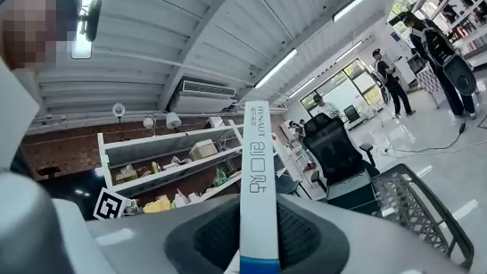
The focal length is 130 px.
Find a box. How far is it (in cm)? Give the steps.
Pixel: (204, 149)
Edge pixels: (189, 153), (214, 145)
Size in pixels = sqrt((214 - 189)**2 + (153 - 145)**2) = 26 px
Actual size ~ 35.8 cm
Depth = focal length * actual size / size in pixels = 130 * 35.8 / 26 = 179.0 cm
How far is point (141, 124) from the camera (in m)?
1.790
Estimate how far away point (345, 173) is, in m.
1.240
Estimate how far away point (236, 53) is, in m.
2.285
